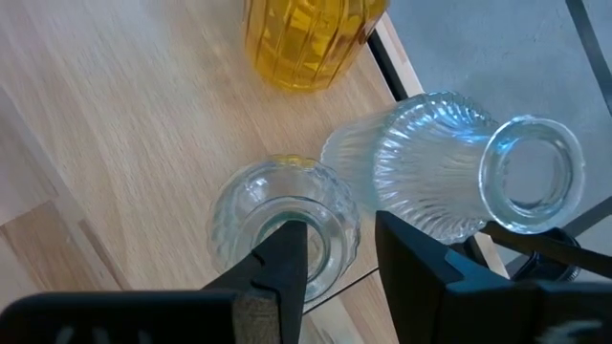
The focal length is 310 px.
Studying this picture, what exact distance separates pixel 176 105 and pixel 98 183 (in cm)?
6.3

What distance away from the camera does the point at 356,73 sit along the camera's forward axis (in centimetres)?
19.5

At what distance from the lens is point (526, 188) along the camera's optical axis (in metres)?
0.084

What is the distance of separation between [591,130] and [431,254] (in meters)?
1.694

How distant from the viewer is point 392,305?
0.285 feet

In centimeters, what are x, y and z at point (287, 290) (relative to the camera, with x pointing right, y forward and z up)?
(-0.5, 6.5, -2.5)

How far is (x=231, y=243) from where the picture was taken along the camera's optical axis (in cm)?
11.3

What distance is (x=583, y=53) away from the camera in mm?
1279

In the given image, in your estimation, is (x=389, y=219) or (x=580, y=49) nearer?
(x=389, y=219)

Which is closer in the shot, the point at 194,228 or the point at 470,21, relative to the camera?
the point at 194,228

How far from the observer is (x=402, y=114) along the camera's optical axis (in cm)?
11.4

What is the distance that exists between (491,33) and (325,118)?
4.353 ft

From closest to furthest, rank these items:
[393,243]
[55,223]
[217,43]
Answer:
1. [393,243]
2. [217,43]
3. [55,223]

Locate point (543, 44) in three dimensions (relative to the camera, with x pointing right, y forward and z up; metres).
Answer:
(0.935, 1.242, 0.517)

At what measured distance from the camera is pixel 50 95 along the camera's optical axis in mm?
168

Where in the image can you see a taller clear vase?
(431, 163)

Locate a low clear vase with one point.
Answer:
[258, 215]

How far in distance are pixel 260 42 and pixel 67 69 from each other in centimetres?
11.4

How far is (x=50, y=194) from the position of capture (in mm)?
209
